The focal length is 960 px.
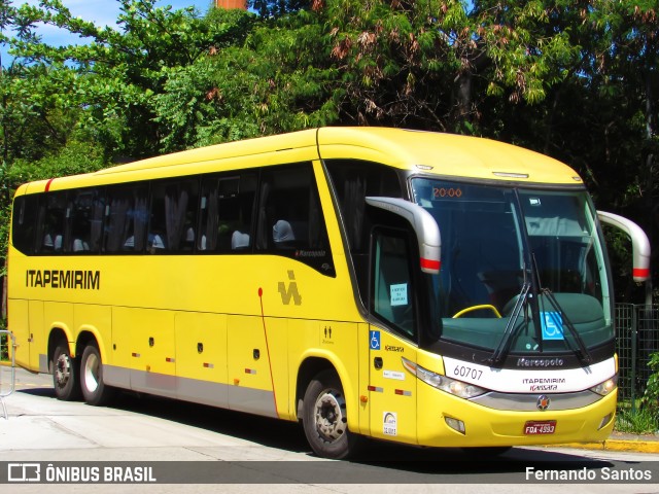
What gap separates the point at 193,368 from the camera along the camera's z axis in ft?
43.5

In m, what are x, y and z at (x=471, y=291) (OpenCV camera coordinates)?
(1.38, 0.44, 9.36)

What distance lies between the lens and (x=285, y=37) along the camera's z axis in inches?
683

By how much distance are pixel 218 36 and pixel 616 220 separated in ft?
53.6

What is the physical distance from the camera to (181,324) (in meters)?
13.5

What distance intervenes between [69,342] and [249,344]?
18.5 ft

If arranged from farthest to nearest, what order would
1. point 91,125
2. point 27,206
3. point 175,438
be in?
point 91,125 → point 27,206 → point 175,438

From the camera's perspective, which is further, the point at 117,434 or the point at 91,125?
the point at 91,125

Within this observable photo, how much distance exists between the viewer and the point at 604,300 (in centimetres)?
1020

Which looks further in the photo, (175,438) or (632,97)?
(632,97)

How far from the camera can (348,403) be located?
10211 millimetres

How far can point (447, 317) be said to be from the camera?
9250 millimetres

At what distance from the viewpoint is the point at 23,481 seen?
29.4 ft

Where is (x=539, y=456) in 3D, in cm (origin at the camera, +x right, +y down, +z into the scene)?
(257, 257, 1175)

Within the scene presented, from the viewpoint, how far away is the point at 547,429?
9453 millimetres

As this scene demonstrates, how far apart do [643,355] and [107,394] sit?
27.9 ft

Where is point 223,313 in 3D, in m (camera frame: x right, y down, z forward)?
(-1.38, 0.87, 12.55)

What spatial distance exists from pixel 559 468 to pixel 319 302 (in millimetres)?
3201

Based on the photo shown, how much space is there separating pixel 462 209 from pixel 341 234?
146cm

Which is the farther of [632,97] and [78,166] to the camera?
[78,166]

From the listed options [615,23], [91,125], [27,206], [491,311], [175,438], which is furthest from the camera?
[91,125]

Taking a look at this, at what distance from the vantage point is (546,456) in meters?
11.8

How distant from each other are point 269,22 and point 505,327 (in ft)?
46.7
